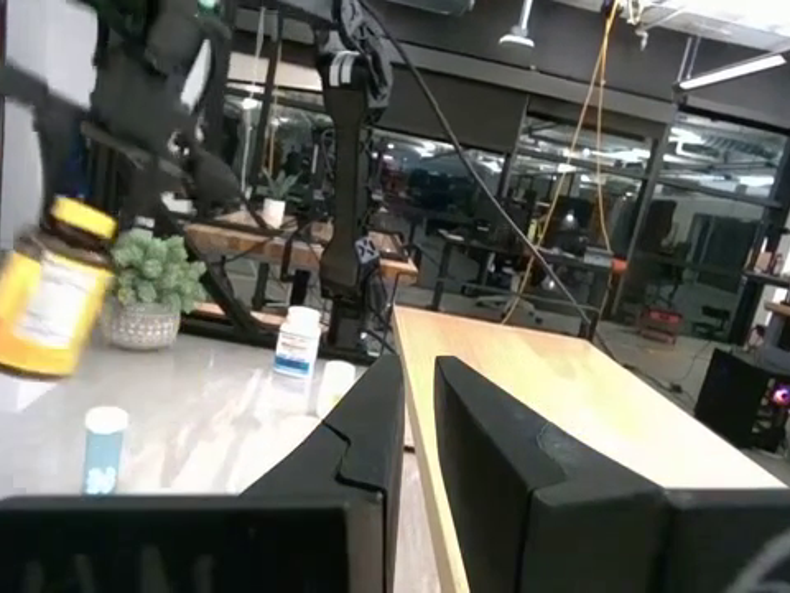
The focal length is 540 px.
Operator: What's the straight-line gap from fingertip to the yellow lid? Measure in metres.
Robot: 0.383 metres
